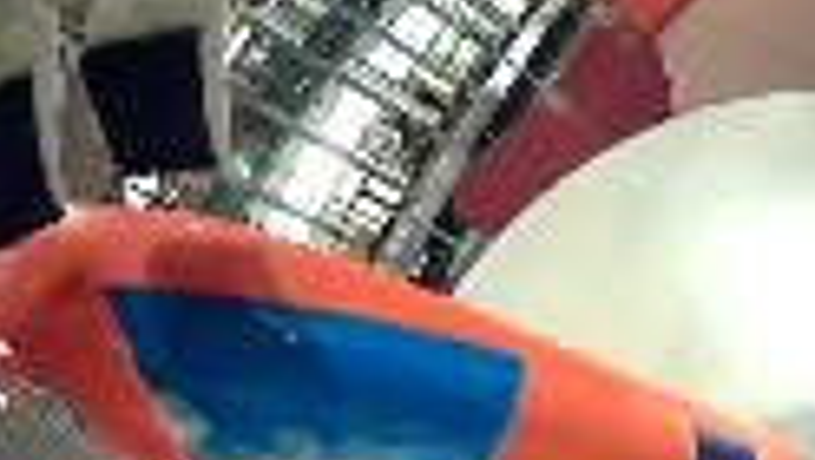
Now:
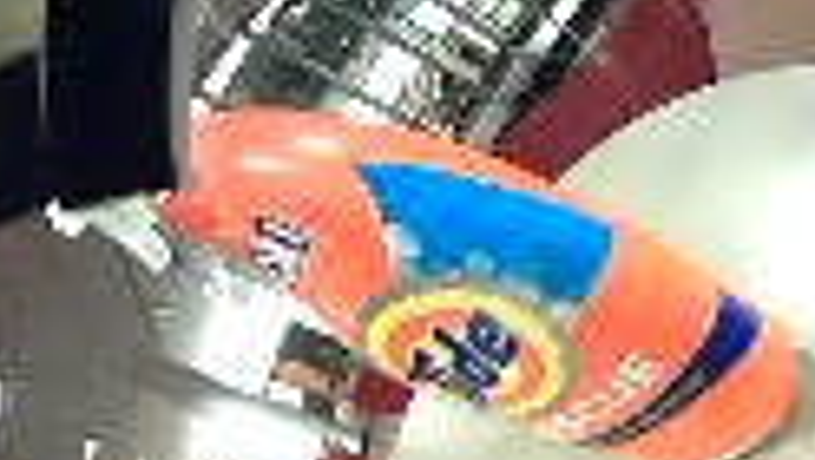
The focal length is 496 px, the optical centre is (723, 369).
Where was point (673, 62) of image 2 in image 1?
[627, 102]
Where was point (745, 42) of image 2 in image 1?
[701, 77]
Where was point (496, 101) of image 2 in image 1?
[456, 143]
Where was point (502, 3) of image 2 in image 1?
[460, 45]
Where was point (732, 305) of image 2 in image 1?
[715, 440]
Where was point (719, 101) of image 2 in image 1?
[671, 144]
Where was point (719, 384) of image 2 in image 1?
out of view
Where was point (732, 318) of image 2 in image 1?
out of view
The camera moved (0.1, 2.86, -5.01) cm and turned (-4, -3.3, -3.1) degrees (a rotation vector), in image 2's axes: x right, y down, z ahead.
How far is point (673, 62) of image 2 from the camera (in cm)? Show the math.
Match in image 1: (627, 102)
Lens distortion: too large to triangulate
Estimated depth ≈ 65.4 cm
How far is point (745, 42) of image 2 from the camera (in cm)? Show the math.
Match in image 1: (701, 77)
Lens distortion: too large to triangulate
Estimated depth ≈ 217.9 cm
